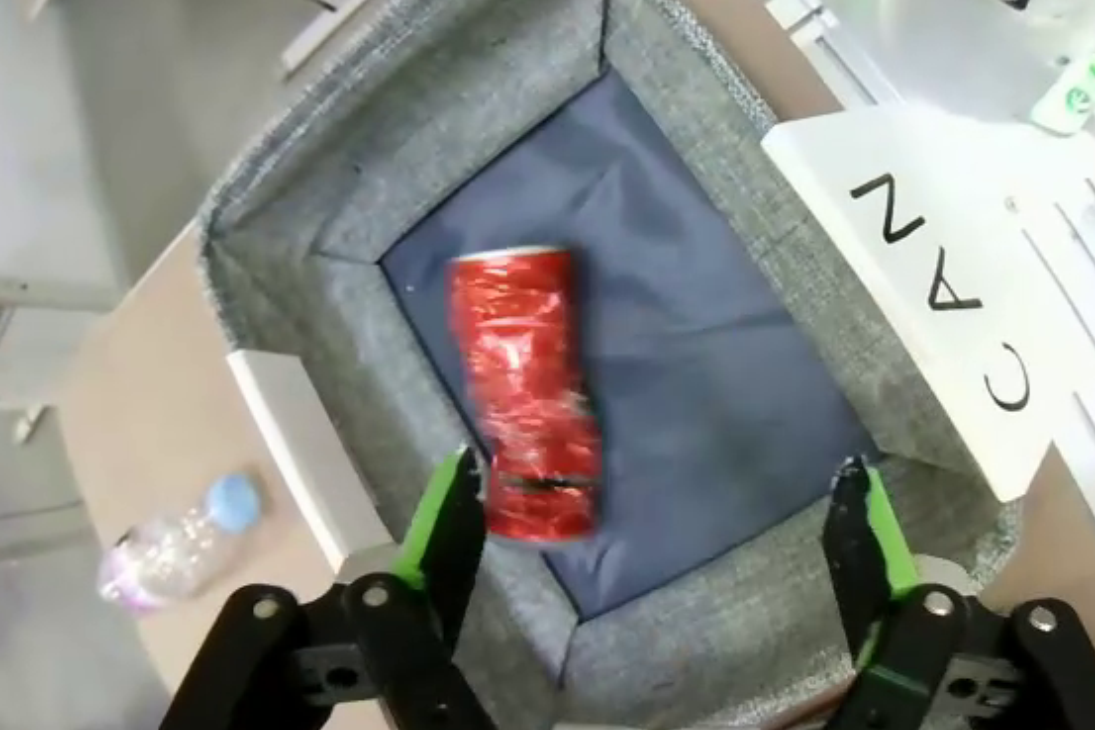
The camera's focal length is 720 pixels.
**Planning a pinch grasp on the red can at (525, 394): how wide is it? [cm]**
4.9

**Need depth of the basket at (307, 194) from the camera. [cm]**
31.8

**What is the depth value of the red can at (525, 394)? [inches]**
11.9

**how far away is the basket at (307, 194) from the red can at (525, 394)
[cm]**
14.1

